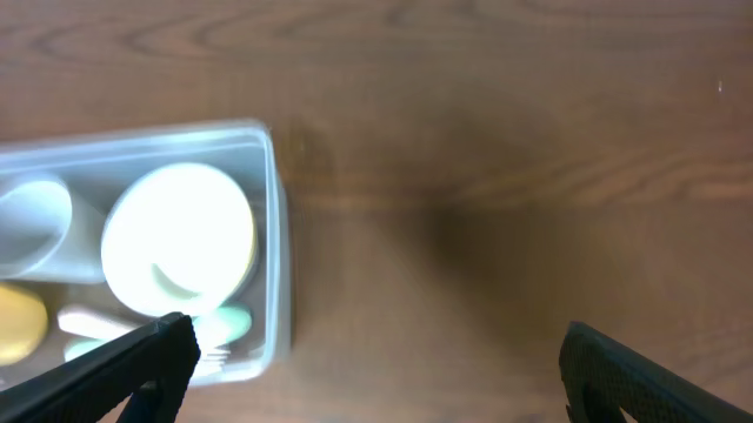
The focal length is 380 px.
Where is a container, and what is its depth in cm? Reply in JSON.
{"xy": [100, 162], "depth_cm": 30.5}
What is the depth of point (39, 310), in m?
0.335
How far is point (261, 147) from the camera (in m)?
0.303
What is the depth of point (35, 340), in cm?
33.2
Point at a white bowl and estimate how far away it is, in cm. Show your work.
Pixel: (179, 236)
Edge pixels: (102, 239), (255, 239)
Apparent span = 255 - 102 = 153 px
Actual span ~ 12.3 cm
Depth = focal length * actual span / apparent span = 380 * 12.3 / 153 = 30.5 cm
